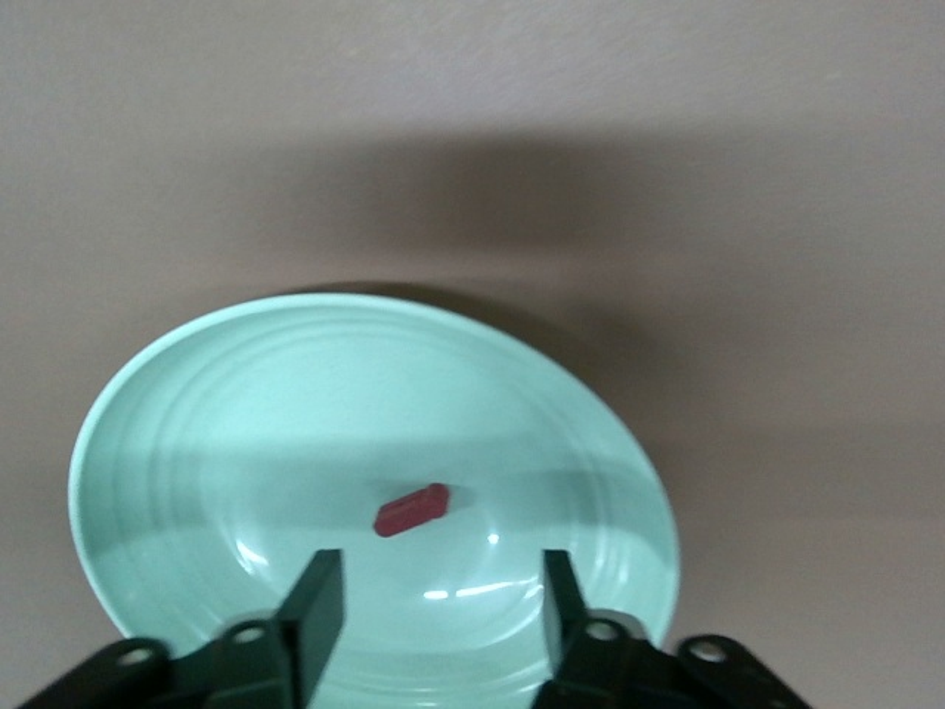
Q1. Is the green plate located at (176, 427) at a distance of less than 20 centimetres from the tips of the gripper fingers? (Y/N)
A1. Y

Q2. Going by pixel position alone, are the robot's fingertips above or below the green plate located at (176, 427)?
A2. below

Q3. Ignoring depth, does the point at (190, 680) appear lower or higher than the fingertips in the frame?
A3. lower

